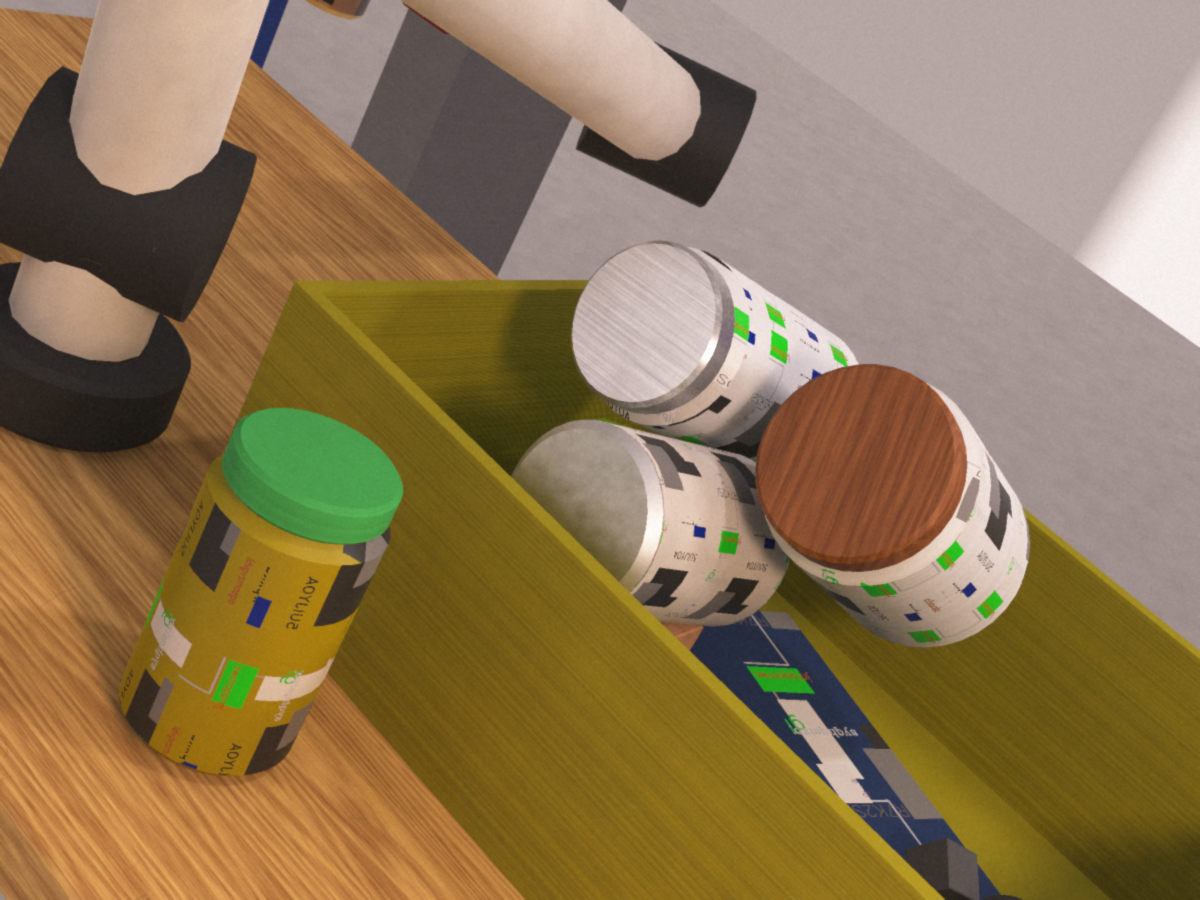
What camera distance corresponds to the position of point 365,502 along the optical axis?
618 millimetres

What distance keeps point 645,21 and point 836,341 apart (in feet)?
15.710

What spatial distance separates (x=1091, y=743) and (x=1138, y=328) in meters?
4.380

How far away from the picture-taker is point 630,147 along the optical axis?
1087 millimetres

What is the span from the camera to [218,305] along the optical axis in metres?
0.957

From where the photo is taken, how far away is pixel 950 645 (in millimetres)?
893

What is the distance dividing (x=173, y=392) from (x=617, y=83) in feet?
1.013

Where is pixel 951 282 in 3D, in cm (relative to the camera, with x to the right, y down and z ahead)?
(86.6, -41.3, 463.1)

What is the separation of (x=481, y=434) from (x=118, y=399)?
0.174 metres

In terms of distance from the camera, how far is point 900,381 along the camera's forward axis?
713mm

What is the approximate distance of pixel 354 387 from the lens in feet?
2.356

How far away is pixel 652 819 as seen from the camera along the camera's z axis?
0.638 m

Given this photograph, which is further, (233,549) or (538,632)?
(538,632)

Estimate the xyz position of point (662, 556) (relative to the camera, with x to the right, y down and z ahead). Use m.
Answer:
(0.023, 0.039, 0.696)

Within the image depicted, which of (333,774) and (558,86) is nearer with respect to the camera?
(333,774)

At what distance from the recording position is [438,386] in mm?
831

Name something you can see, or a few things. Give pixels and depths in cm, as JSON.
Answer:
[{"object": "jar", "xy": [694, 346], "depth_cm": 73.4}, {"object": "can", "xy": [660, 518], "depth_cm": 69.1}]

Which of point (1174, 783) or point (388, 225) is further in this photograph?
point (388, 225)
